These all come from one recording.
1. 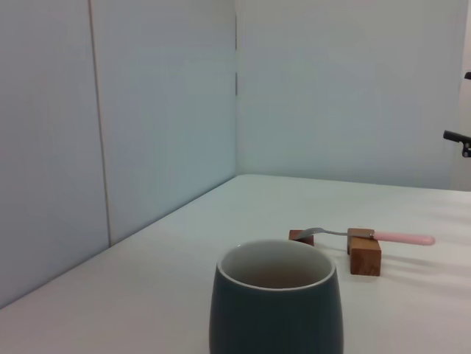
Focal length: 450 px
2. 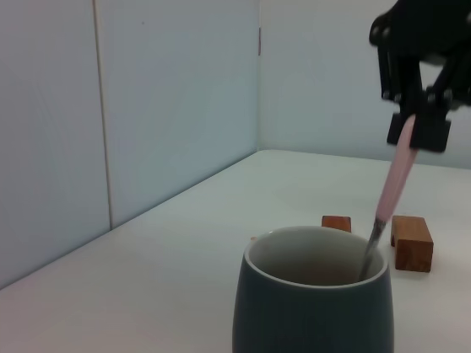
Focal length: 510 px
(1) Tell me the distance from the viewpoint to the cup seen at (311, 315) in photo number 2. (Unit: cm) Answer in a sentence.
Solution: Looking through the camera, the cup seen at (311, 315) in photo number 2 is about 24 cm away.
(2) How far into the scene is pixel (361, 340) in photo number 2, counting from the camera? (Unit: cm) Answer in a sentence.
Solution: From the lens, pixel (361, 340) in photo number 2 is about 25 cm away.
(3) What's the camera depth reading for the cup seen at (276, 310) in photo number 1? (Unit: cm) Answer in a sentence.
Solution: Seen from the camera, the cup seen at (276, 310) in photo number 1 lies at a depth of 26 cm.
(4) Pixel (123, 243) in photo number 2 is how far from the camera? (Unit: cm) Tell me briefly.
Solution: The depth of pixel (123, 243) in photo number 2 is 51 cm.
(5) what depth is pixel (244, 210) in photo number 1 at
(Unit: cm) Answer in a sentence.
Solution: Measured from the camera, pixel (244, 210) in photo number 1 is 68 cm away.
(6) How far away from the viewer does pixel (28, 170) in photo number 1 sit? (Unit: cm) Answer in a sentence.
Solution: Looking through the camera, pixel (28, 170) in photo number 1 is about 43 cm away.
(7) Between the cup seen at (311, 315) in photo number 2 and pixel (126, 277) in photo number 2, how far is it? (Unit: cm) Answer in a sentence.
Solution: Measured in 3D, the distance from pixel (126, 277) in photo number 2 to the cup seen at (311, 315) in photo number 2 is 24 cm.
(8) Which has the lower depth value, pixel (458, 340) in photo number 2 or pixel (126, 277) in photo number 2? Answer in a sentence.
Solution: Between pixel (458, 340) in photo number 2 and pixel (126, 277) in photo number 2, the lens is nearest to pixel (458, 340) in photo number 2.
